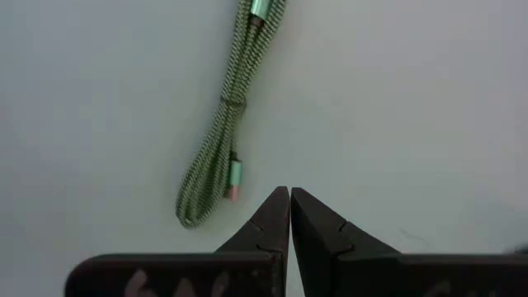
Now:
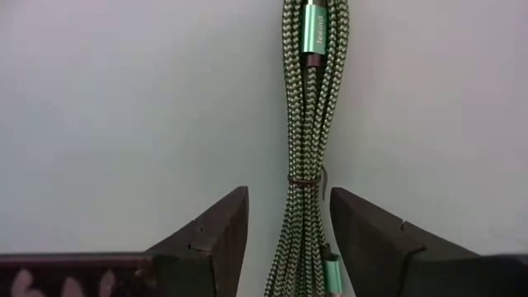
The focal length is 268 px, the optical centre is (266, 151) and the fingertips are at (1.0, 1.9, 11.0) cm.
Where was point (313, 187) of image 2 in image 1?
[236, 109]
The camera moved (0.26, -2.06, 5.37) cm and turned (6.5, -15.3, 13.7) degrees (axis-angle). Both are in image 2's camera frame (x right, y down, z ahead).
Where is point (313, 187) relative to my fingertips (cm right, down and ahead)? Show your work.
Same point in image 1: (236, 109)
Lens distortion: small
Without the rotation = (236, 109) rotated by (-6.5, 15.3, -13.7) degrees = (302, 139)
Shift in y = 139 - 187 = -48 px
Pixels from centre = 139 - 151 = -12 px
Depth = (focal length · move down - pixels from centre · move ahead) / shift = (268 · (-2.06) - (-12) · 5.37) / (-48) = (-552.08 - (-64.44)) / (-48) = -487.64 / (-48) = 10.2 cm
Right of the camera = (x - centre x) · depth / focal length = (313 - 266) · 10.2 / 268 = 1.8 cm
Down from the camera = (y - centre y) · depth / focal length = (187 - 151) · 10.2 / 268 = 1.4 cm
Offset = (right, down, depth) - fingertips = (1.8, 1.4, 10.2) - (1.0, 1.9, 11.0) = (0.8, -0.5, -0.8) cm
Between the fingers? yes
